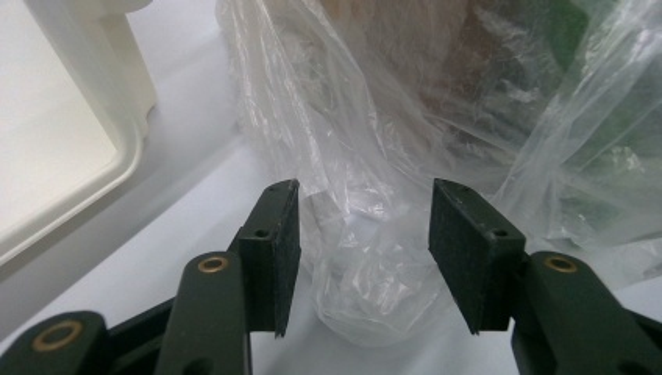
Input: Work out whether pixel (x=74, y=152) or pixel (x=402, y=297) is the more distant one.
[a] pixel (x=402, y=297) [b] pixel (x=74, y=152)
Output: [b] pixel (x=74, y=152)
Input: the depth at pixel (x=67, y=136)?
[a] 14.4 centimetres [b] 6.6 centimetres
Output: [a] 14.4 centimetres
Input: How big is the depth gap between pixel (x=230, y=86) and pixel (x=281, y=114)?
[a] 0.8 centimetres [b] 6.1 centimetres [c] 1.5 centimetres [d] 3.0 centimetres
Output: [d] 3.0 centimetres
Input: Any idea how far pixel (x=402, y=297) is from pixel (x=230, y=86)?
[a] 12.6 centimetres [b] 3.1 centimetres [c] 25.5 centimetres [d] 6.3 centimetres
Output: [a] 12.6 centimetres
